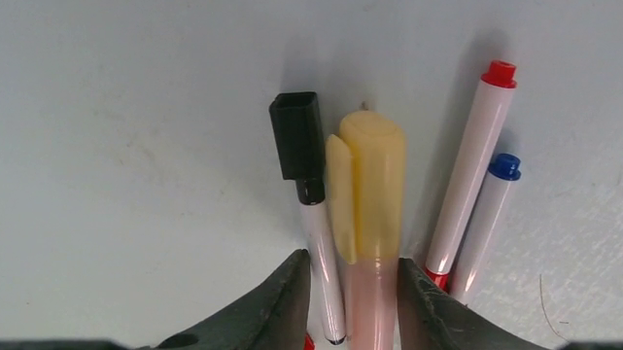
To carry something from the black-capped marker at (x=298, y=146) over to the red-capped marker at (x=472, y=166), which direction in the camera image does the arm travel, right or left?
Right
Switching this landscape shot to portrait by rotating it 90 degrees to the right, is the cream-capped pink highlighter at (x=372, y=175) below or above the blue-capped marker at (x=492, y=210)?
Above
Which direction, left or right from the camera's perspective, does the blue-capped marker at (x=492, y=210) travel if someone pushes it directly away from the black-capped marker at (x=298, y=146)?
Right
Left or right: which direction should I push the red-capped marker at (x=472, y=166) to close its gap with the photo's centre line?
Left
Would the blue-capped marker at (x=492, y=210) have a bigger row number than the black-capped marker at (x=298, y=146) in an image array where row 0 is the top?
Yes
